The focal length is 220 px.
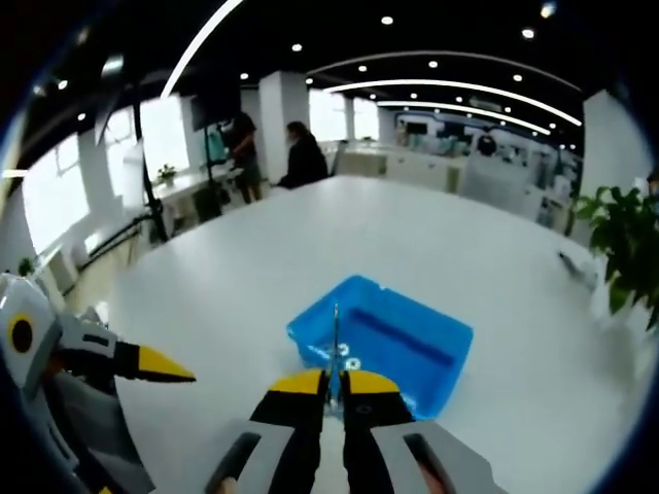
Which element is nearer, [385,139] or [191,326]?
[191,326]

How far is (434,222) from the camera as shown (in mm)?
557

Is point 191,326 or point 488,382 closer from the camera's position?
point 488,382

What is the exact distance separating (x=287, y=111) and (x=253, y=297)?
3801 mm

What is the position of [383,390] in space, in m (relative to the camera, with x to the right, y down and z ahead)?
(0.021, 0.054, 0.078)

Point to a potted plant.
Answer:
[627, 237]

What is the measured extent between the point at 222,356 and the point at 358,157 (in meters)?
3.147

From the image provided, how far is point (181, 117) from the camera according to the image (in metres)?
2.372

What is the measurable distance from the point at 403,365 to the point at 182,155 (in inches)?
159.12

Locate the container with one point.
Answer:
(412, 345)

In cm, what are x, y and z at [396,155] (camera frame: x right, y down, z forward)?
(75.9, -123.7, 228.0)

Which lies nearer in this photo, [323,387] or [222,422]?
[323,387]

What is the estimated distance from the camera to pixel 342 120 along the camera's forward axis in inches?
173.59

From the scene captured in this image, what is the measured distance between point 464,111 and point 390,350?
5.352 metres

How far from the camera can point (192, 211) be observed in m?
2.060

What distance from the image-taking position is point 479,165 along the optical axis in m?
1.105

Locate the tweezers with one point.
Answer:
(335, 333)

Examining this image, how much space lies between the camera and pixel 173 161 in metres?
2.599

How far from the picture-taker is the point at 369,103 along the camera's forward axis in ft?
14.354

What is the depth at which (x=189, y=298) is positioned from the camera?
1.084 feet
